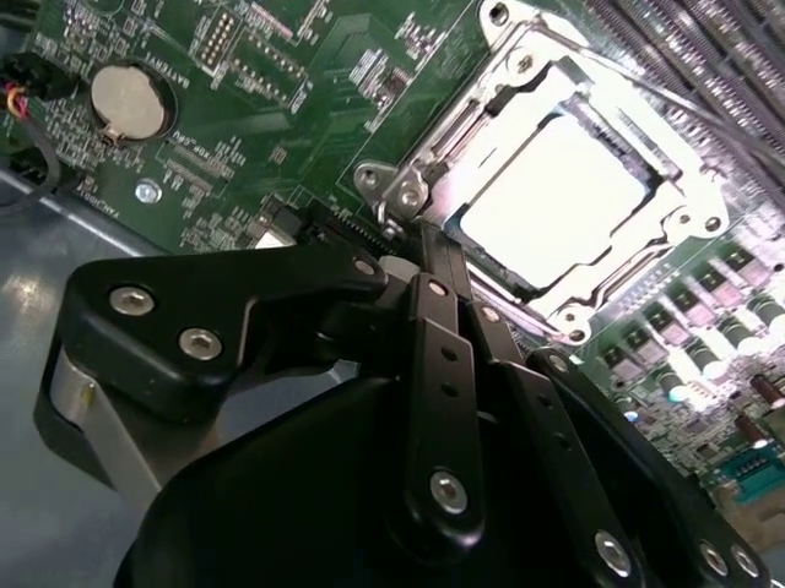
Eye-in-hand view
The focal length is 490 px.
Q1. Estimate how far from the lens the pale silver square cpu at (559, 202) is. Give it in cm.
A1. approximately 14.4 centimetres

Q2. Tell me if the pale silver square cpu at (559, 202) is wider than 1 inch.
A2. yes

